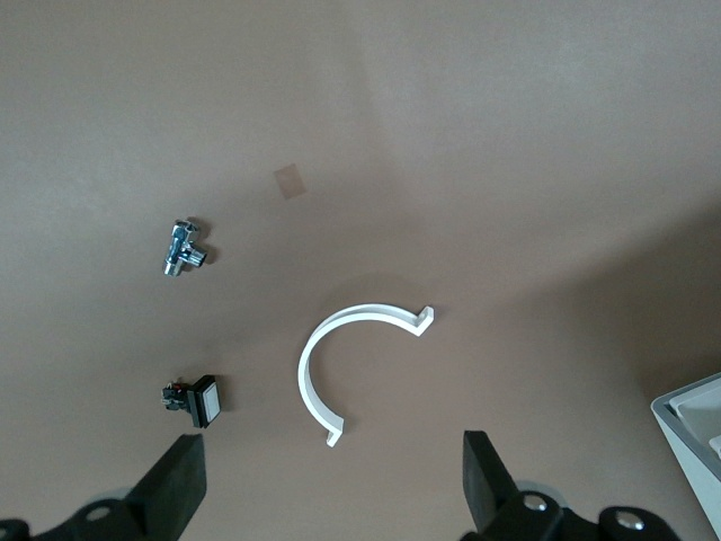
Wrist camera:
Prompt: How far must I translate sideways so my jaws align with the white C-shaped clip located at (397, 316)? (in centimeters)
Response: Right 4.4 centimeters.

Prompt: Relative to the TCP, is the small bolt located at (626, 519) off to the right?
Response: Yes.

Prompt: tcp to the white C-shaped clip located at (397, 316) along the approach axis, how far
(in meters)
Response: 0.285 meters.

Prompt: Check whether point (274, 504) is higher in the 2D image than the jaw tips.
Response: No.

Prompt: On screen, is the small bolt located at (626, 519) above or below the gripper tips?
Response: Below.

